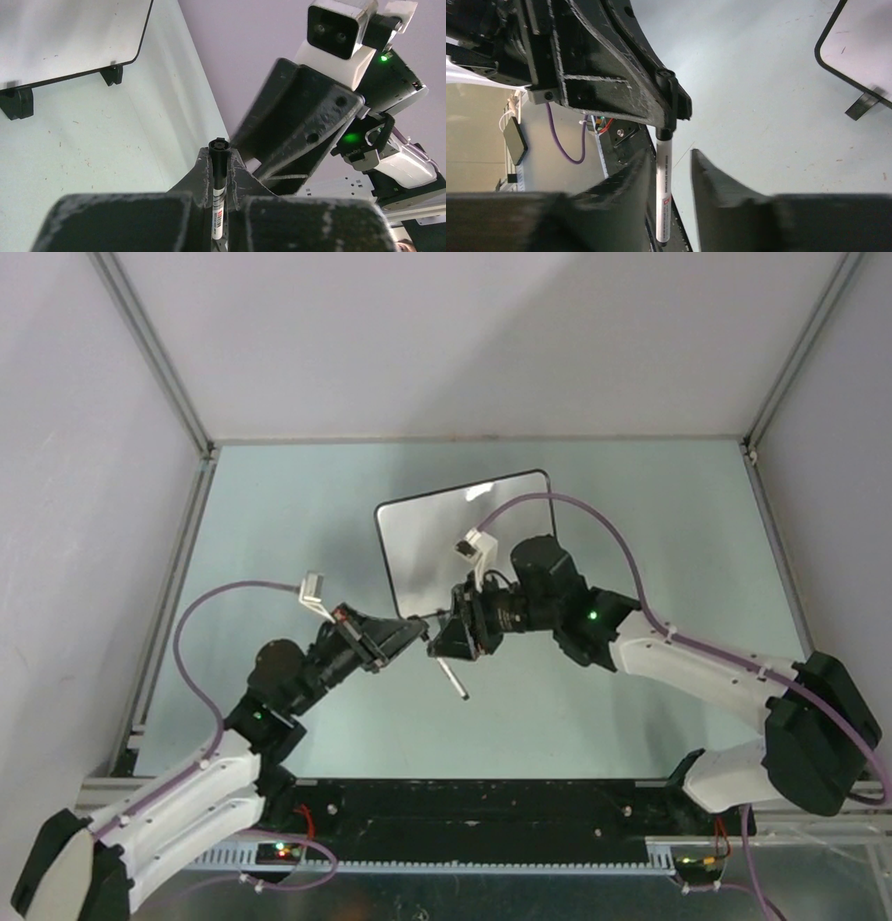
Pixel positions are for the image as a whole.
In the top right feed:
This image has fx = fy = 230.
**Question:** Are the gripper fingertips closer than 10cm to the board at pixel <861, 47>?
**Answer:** No

